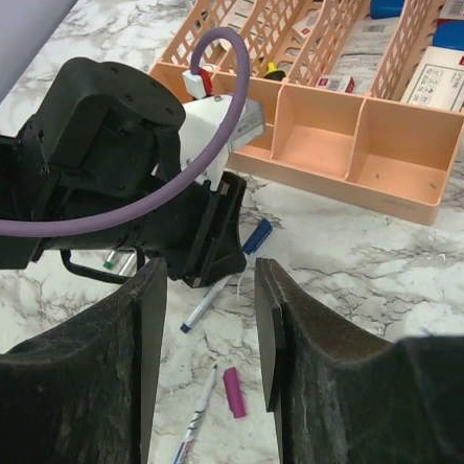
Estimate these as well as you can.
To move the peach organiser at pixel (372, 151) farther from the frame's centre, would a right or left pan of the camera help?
left

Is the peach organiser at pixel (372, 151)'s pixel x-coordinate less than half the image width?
no

